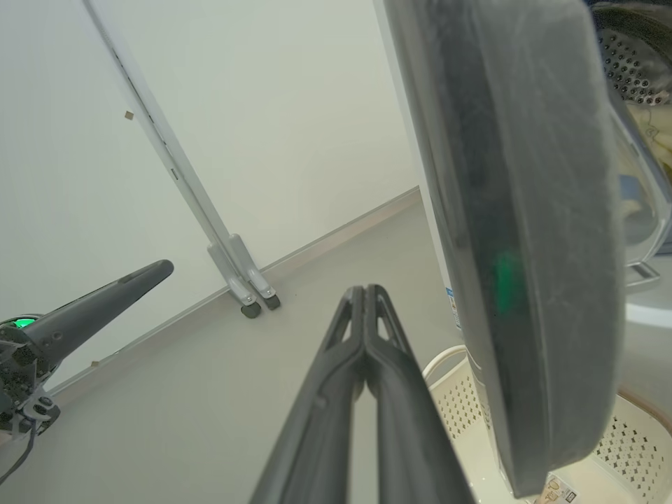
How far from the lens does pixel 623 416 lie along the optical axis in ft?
1.25

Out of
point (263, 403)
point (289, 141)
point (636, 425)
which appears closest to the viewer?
point (636, 425)

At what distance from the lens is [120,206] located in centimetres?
105.4

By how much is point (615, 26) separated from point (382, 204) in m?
0.82

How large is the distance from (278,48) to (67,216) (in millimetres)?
748

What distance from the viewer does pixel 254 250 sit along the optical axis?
1219 millimetres

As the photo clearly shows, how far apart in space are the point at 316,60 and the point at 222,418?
1057 millimetres

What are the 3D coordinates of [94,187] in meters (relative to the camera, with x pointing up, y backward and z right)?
(0.176, -1.012, -0.661)

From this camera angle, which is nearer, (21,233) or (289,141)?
(21,233)

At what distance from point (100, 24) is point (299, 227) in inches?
28.12

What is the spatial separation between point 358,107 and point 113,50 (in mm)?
680

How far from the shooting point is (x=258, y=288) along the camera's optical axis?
117.4cm

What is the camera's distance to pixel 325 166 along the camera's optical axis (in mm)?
1213

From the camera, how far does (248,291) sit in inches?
46.69

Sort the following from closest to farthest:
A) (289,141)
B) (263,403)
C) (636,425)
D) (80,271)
(636,425)
(263,403)
(80,271)
(289,141)

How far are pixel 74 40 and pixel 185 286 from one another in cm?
67.9

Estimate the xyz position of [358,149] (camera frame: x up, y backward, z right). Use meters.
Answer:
(0.354, -1.220, 0.076)

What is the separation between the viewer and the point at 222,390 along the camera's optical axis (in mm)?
901

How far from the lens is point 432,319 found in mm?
840

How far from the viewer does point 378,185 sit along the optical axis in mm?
1250

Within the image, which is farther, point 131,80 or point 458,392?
point 131,80

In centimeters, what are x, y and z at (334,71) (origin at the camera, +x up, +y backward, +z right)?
(57.2, -114.3, -0.2)

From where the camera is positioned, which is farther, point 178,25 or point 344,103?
point 344,103
